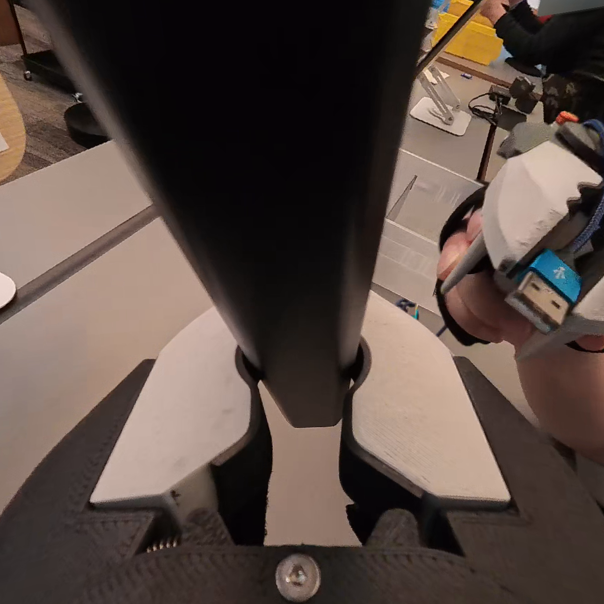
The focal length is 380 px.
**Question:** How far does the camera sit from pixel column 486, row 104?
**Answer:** 1354 mm

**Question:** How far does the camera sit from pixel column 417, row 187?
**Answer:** 611 mm

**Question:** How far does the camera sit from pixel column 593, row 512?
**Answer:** 59 mm

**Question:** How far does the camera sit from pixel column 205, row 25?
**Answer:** 35 mm

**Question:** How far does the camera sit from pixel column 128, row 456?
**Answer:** 69 mm

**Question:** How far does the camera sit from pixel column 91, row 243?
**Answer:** 460 mm

